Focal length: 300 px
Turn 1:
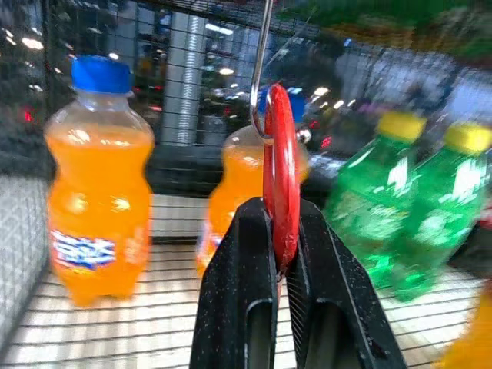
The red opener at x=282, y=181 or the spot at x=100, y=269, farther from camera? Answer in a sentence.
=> Comparing the spot at x=100, y=269 and the red opener at x=282, y=181, the more distant object is the spot at x=100, y=269.
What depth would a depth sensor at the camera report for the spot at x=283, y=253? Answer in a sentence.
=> The distance between the camera and the spot at x=283, y=253 comes out to 2.7 in.
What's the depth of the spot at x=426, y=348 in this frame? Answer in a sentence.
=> Looking through the camera, the spot at x=426, y=348 is about 9.5 in away.
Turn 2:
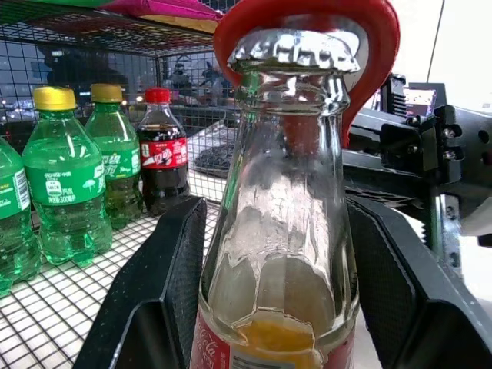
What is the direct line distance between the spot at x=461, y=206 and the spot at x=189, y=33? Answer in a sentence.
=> A straight line from the spot at x=461, y=206 to the spot at x=189, y=33 would be 9.9 in long.
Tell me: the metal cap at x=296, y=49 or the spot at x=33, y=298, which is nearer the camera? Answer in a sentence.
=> Looking at the metal cap at x=296, y=49 and the spot at x=33, y=298, the camera sits closer to the metal cap at x=296, y=49.
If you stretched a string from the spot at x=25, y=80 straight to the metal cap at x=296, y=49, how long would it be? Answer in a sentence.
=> As the crow flies, the spot at x=25, y=80 to the metal cap at x=296, y=49 is 17.6 in.
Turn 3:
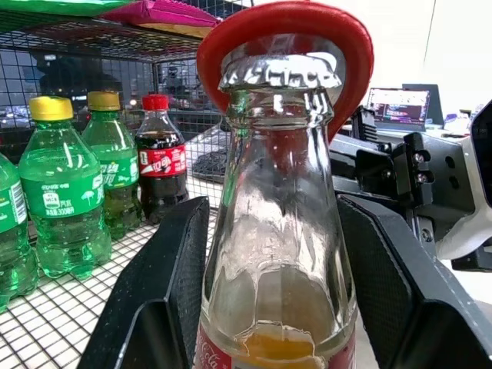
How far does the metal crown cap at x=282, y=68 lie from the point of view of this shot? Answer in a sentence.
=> The metal crown cap at x=282, y=68 lies at roughly 2.9 in from the camera.
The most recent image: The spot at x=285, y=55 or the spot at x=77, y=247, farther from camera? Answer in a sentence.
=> Comparing how far the spot at x=285, y=55 and the spot at x=77, y=247 are from the camera, the farther is the spot at x=77, y=247.
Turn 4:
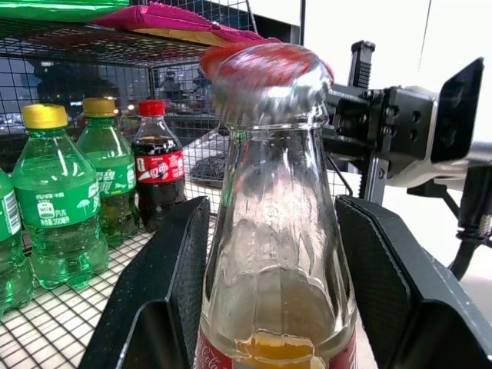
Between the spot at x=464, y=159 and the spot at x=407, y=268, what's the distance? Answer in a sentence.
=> The direct distance between the spot at x=464, y=159 and the spot at x=407, y=268 works out to 4.4 in.
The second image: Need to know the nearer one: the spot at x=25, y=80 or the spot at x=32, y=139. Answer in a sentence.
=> Between the spot at x=25, y=80 and the spot at x=32, y=139, the one that comes first in depth is the spot at x=32, y=139.
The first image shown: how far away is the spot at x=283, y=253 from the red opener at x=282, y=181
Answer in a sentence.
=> The straight-line distance between the red opener at x=282, y=181 and the spot at x=283, y=253 is 0.7 in.
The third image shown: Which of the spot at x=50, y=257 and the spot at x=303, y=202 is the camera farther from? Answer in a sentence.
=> Between the spot at x=303, y=202 and the spot at x=50, y=257, the one that lies farther from the camera is the spot at x=50, y=257.
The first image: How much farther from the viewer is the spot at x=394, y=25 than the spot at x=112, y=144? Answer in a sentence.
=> The distance from the camera to the spot at x=394, y=25 exceeds that to the spot at x=112, y=144 by 2.4 in.
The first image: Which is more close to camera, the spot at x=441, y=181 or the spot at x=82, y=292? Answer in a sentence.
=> Between the spot at x=441, y=181 and the spot at x=82, y=292, the one more in the foreground is the spot at x=82, y=292.
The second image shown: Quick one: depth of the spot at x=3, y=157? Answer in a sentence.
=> The spot at x=3, y=157 lies at roughly 9.4 in from the camera.
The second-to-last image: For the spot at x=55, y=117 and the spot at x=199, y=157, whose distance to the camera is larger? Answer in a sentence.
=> Given the spot at x=55, y=117 and the spot at x=199, y=157, the farther one from the lens is the spot at x=199, y=157.
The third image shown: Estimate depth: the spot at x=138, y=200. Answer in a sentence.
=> The spot at x=138, y=200 appears at a camera distance of 15.2 in.
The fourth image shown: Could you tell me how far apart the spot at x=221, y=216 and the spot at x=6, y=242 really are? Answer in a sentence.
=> The distance separating the spot at x=221, y=216 and the spot at x=6, y=242 is roughly 9.1 in.
